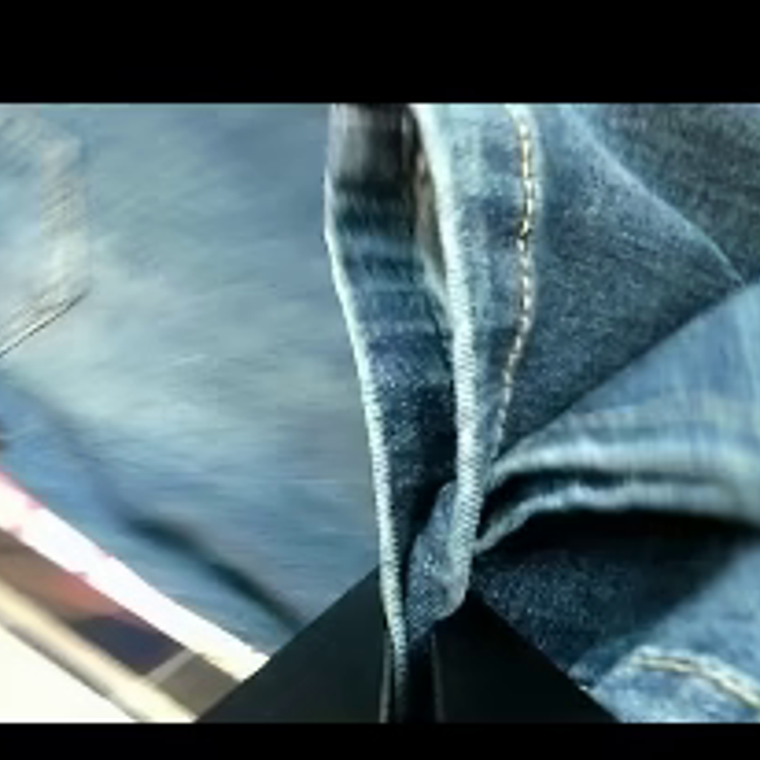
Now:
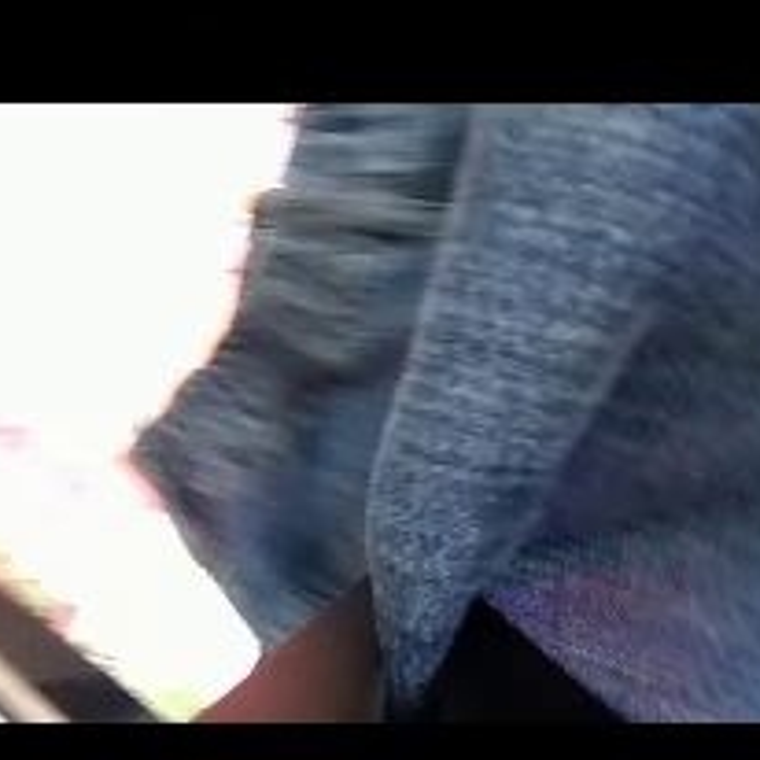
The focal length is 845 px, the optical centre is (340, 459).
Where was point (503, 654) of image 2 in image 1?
on the gripper
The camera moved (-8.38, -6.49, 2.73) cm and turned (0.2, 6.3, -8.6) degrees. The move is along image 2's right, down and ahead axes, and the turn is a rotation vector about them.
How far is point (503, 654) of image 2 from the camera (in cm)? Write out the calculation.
Same point in image 1: it moves with the camera, so can't triangulate
Depth by eye ≈ 12.2 cm
